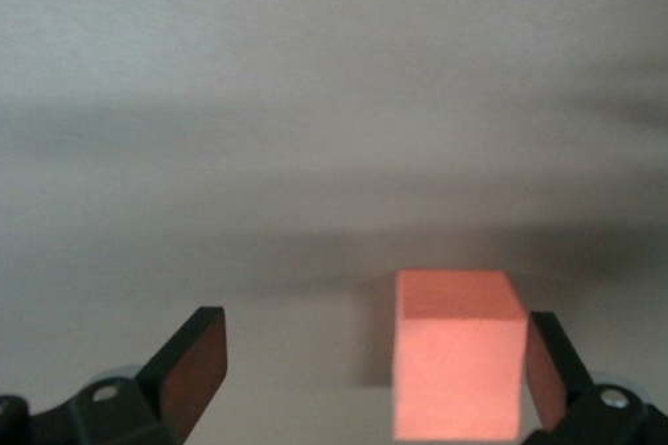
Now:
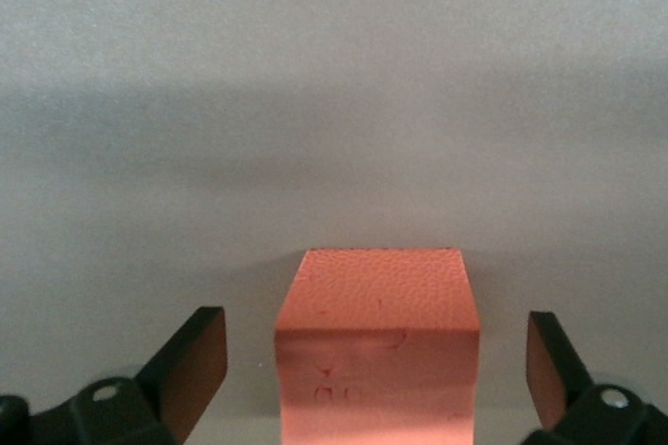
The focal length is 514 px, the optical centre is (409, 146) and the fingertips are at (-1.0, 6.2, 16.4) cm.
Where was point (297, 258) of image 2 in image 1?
[393, 276]
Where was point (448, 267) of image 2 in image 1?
[495, 281]
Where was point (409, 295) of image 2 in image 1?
[467, 300]
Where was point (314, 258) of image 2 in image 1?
[407, 276]
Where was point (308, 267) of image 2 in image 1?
[405, 282]
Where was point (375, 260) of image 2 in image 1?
[447, 277]
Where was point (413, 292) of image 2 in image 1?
[470, 298]
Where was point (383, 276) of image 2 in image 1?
[451, 288]
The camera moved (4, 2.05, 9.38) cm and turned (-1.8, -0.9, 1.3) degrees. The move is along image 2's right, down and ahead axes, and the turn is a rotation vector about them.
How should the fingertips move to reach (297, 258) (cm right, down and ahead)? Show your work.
In image 1: (393, 276)
Lens distortion: small
Corrected for the turn = (393, 276) rotated by (1.8, 0.9, -1.3) degrees = (404, 259)
Shift in x = 404 - 297 = 107 px
Pixels from centre = 404 - 409 = -5 px
Depth = (focal length × move right - pixels from centre × move ahead) / shift = (514 × 4 - (-5) × 9.38) / 107 = (2056 - (-46.9)) / 107 = 2102.9 / 107 = 19.7 cm
Right of the camera = (x - centre x) × depth / focal length = (297 - 409) × 19.7 / 514 = -4.3 cm
Down from the camera = (y - centre y) × depth / focal length = (258 - 146) × 19.7 / 514 = 4.3 cm
Offset = (right, down, depth) - fingertips = (-4.3, 4.3, 19.7) - (-1.0, 6.2, 16.4) = (-3.3, -1.9, 3.3) cm
Between the fingers? no
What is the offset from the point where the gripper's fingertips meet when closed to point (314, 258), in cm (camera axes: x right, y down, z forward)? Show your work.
In image 1: (407, 276)
Lens distortion: small
Corrected for the turn = (407, 276) rotated by (1.8, 0.9, -1.3) degrees = (418, 259)
Shift in x = 418 - 314 = 104 px
Pixels from centre = 418 - 409 = 9 px
Depth = (focal length × move right - pixels from centre × move ahead) / shift = (514 × 4 - 9 × 9.38) / 104 = (2056 - 84.42) / 104 = 1971.58 / 104 = 19.0 cm
Right of the camera = (x - centre x) × depth / focal length = (314 - 409) × 19.0 / 514 = -3.5 cm
Down from the camera = (y - centre y) × depth / focal length = (258 - 146) × 19.0 / 514 = 4.1 cm
Offset = (right, down, depth) - fingertips = (-3.5, 4.1, 19.0) - (-1.0, 6.2, 16.4) = (-2.5, -2.1, 2.6) cm
Between the fingers? no
